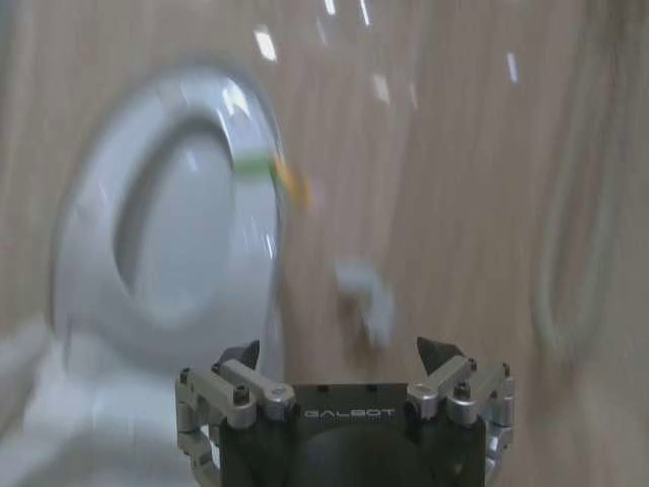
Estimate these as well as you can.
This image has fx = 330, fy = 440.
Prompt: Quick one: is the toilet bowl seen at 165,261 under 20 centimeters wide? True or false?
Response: False.

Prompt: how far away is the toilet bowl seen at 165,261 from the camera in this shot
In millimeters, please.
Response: The camera is 621 millimeters from the toilet bowl seen at 165,261.

